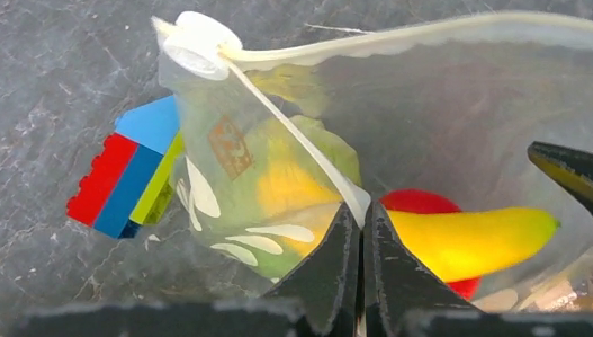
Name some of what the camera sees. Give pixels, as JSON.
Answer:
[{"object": "zipper", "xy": [470, 24]}, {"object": "zip-top bag", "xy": [470, 105]}]

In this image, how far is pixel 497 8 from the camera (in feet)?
1.279

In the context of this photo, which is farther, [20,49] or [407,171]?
[20,49]

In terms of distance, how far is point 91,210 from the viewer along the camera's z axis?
0.352 metres

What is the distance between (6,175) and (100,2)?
0.482 feet

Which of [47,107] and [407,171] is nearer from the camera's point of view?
[407,171]

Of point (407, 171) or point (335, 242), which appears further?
point (407, 171)

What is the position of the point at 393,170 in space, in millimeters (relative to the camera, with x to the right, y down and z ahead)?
(75, 2, 368)

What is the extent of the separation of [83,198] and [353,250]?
292 mm

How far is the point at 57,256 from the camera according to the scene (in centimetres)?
38.0

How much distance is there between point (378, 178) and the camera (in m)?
0.372

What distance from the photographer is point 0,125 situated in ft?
1.289

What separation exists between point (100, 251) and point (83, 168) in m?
0.063

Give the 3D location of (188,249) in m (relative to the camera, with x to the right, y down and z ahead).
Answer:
(-0.078, 0.059, 0.377)

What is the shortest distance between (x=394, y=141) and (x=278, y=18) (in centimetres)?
13.8

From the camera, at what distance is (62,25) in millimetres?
401

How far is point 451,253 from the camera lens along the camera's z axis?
20.5cm

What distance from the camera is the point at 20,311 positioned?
1.236ft
